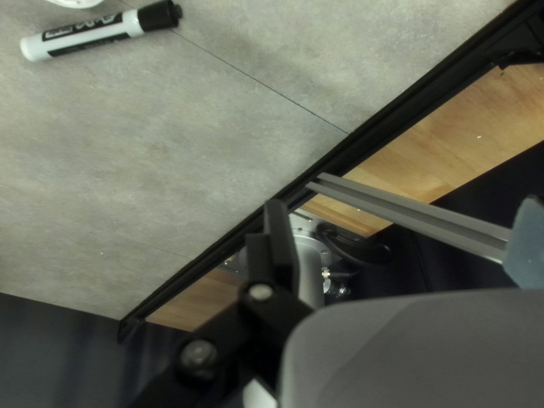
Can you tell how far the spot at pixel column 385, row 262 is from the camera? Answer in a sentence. The spot at pixel column 385, row 262 lies at roughly 21.3 inches from the camera.
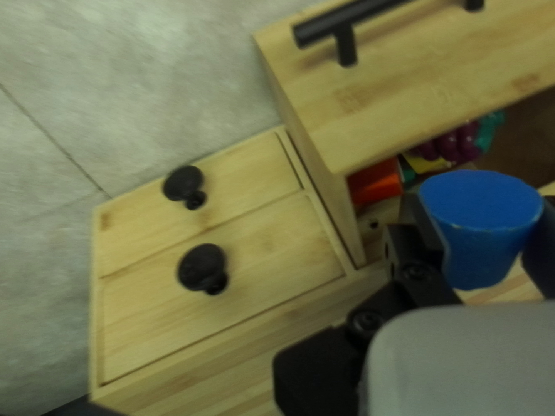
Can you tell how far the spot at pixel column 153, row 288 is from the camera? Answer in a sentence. The spot at pixel column 153, row 288 lies at roughly 10.8 inches from the camera.
